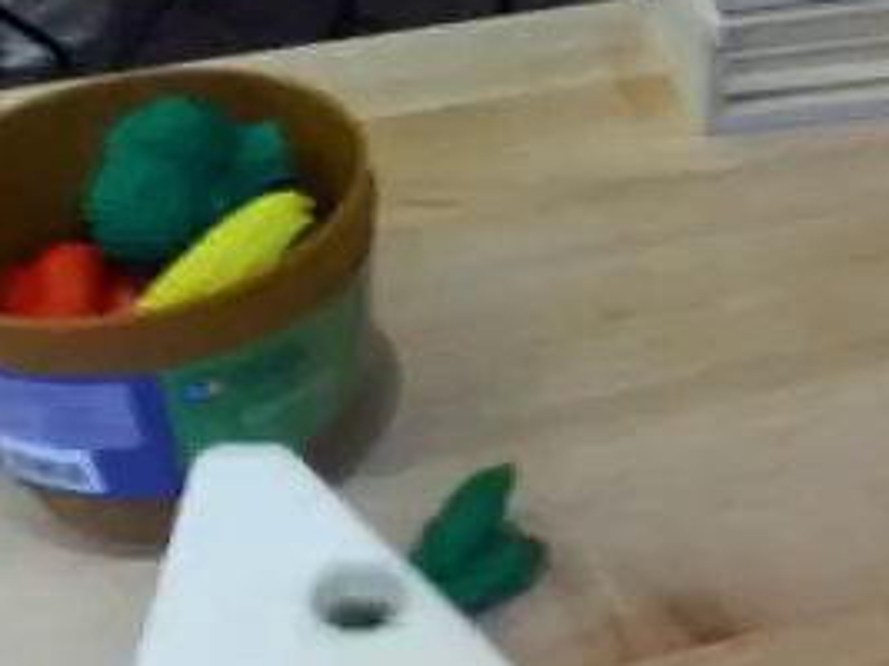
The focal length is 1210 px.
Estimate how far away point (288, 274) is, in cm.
32.3
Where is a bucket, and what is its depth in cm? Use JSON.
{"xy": [131, 324], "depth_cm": 30.7}
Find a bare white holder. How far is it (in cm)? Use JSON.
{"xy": [870, 18], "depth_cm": 54.9}
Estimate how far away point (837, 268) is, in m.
0.471
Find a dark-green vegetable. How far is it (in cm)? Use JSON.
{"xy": [474, 537], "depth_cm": 34.1}
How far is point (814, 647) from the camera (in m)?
0.337
